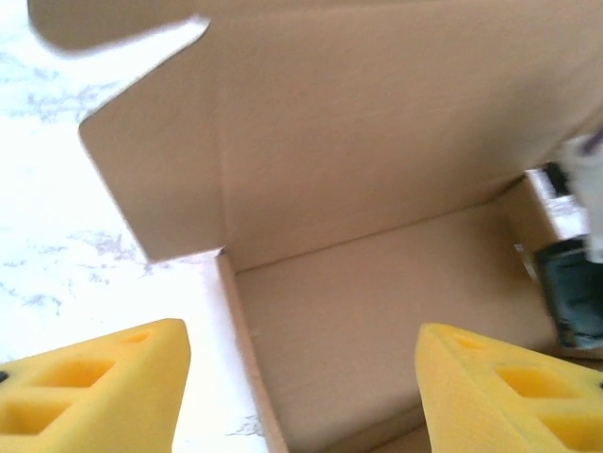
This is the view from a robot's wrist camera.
Checking: how far is the box floor at [376, 321] from my camera right now in centimeters? Reply in plain English. Answer: The camera is 29.9 cm from the box floor at [376, 321].
When you look at this picture and think about how far things are from the camera, which would you say is nearer, the spot at pixel [468, 85] or the spot at pixel [358, 186]? Reply in plain English. Answer: The spot at pixel [468, 85] is in front.
If I'm looking through this camera, how far away is the spot at pixel [241, 414] in centimeters? Reply in plain English. Answer: It's 25.4 cm away.
what is distance between the spot at pixel [41, 114] and the box floor at [376, 321]
I need it in centimeters. Reply in plain English. Answer: Roughly 33.4 cm in a straight line.
How far away does the spot at pixel [393, 417] sit from the point where this was shot in centimeters? Reply in plain English. Answer: 27.4 cm from the camera.
depth of the spot at pixel [80, 212]
I need it in centimeters. Reply in plain English. Answer: Somewhere near 28.8 cm.
